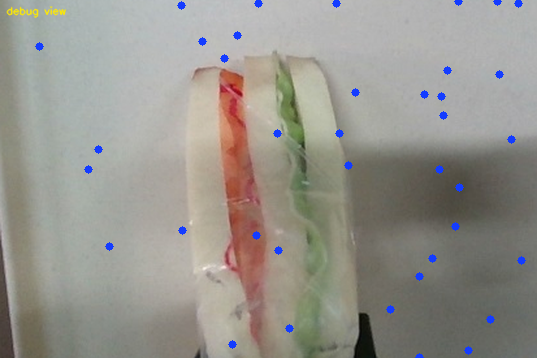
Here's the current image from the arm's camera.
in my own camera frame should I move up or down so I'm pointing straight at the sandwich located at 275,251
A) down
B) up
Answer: B)
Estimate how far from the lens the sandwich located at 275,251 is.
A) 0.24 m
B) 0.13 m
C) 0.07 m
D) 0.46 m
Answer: B)
